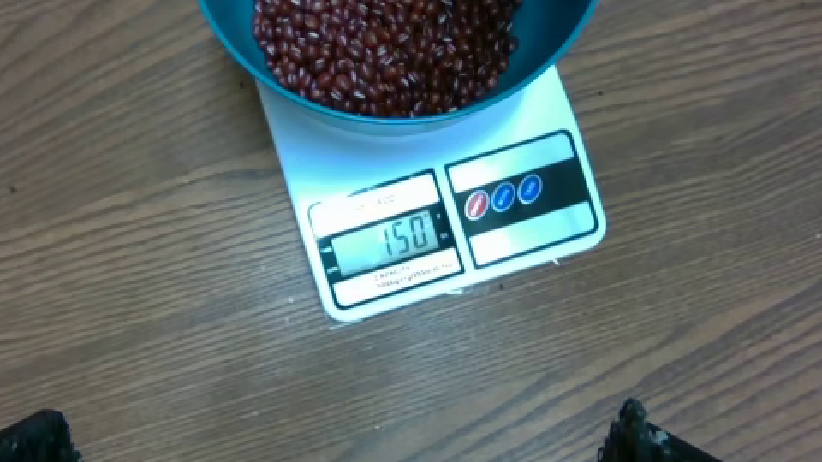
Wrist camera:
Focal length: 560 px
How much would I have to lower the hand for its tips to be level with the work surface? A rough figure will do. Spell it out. Twenty centimetres
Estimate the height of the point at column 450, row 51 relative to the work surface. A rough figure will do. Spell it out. Six centimetres
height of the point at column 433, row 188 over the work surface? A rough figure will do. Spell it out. Two centimetres
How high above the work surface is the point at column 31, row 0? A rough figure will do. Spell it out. Zero centimetres
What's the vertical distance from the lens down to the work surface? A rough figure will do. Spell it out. Thirty centimetres
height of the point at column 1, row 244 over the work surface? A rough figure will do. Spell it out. Zero centimetres
